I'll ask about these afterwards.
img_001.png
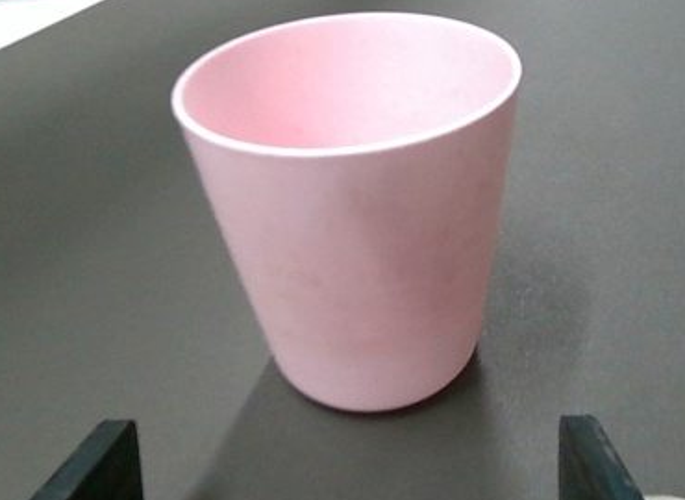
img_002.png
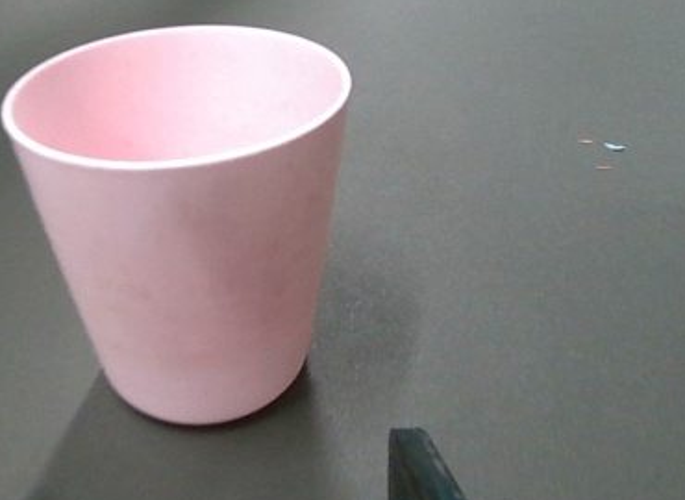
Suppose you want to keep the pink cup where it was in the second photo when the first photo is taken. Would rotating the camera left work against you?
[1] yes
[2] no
1
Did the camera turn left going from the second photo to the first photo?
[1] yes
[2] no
1
